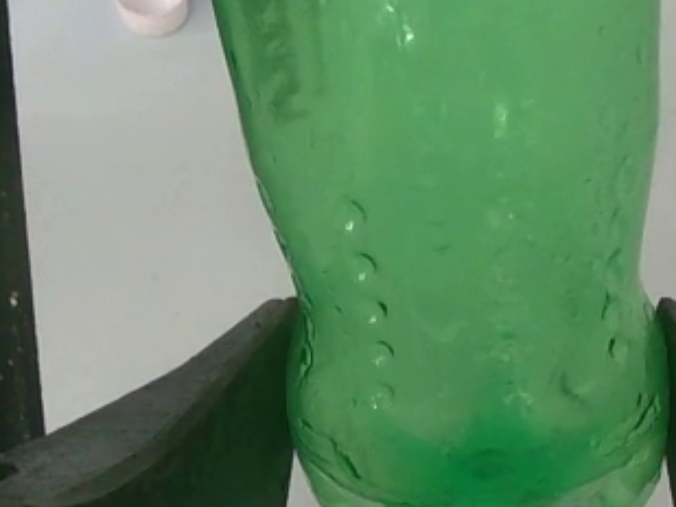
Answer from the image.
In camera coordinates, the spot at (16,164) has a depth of thirty-seven centimetres.
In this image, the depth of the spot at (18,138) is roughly thirty-eight centimetres.
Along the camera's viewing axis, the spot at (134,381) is thirty-three centimetres out.
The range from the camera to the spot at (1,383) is thirty-three centimetres.
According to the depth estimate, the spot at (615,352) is twelve centimetres from the camera.
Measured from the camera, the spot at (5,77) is thirty-nine centimetres away.
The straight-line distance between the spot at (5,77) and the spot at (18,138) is three centimetres.
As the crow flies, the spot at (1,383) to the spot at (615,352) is twenty-seven centimetres.
